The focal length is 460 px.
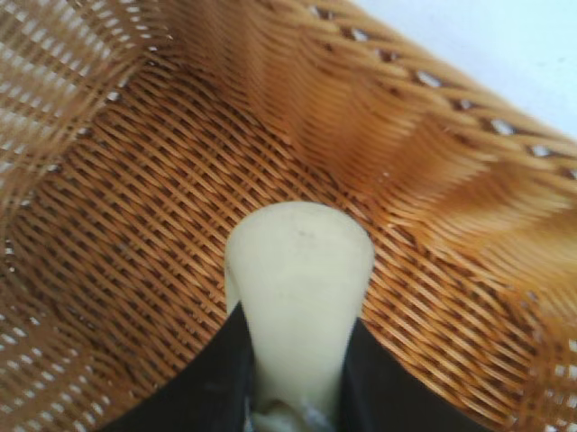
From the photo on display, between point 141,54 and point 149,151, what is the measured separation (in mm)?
43

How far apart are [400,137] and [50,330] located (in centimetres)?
15.0

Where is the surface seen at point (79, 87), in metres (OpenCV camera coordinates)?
(-0.086, -0.048, 0.190)

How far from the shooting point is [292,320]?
0.298 ft

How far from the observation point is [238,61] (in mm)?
171

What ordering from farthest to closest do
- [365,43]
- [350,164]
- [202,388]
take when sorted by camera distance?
[350,164] → [365,43] → [202,388]

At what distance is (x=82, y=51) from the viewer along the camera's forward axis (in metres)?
0.183

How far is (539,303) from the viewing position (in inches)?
6.93

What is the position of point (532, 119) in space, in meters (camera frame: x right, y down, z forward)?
(0.061, -0.022, 0.119)

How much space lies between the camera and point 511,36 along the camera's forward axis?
0.663 ft

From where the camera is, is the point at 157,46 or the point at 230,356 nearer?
the point at 230,356

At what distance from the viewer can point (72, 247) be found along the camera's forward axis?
0.190 m

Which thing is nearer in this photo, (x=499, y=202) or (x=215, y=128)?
(x=499, y=202)

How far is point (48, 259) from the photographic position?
0.189 meters

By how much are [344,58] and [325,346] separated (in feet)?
0.263

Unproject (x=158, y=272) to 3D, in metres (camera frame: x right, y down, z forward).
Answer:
(-0.054, 0.027, 0.187)

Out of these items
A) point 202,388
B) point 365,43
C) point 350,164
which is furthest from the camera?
point 350,164

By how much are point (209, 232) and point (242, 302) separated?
9.0cm

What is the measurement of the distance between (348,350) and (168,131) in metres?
0.137

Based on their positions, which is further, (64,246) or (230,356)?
(64,246)

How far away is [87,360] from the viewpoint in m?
0.179

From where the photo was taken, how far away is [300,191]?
0.627 ft

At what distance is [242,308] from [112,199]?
0.113 metres
